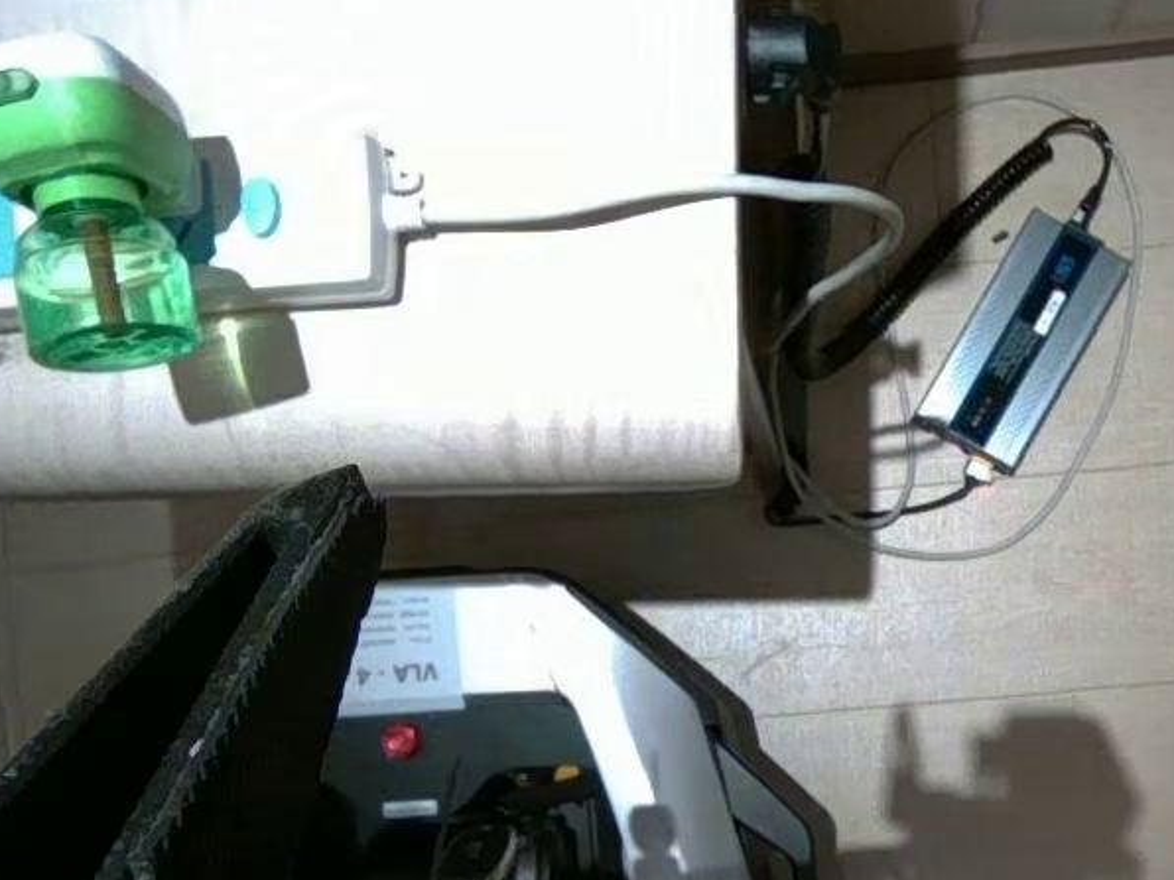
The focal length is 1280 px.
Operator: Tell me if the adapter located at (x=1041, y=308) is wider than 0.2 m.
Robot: No.
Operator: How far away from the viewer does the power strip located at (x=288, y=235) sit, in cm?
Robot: 39.9 cm.
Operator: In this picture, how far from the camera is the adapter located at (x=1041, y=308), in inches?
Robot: 43.2 in.
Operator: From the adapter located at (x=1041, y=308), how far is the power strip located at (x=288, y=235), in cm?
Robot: 80.9 cm.
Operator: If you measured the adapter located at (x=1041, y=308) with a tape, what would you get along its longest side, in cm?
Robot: 21.1 cm.
